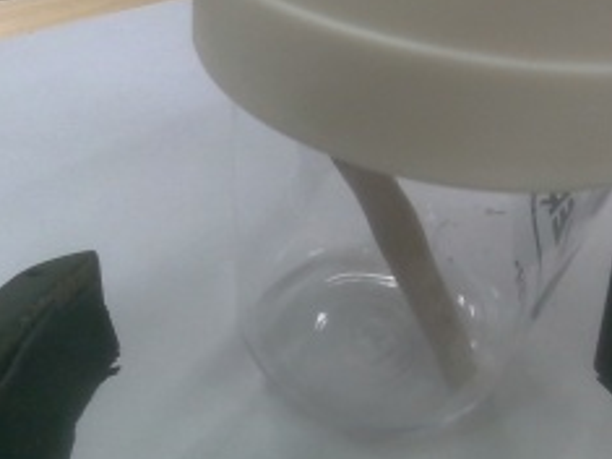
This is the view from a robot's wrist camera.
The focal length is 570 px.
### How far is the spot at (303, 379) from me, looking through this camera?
That's 14.7 cm.

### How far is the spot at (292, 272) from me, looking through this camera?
That's 17.4 cm.

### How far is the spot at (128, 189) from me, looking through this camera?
That's 19.7 cm.

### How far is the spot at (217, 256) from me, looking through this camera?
That's 17.6 cm.

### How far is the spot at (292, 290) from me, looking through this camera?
That's 16.8 cm.

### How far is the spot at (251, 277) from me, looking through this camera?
That's 17.1 cm.

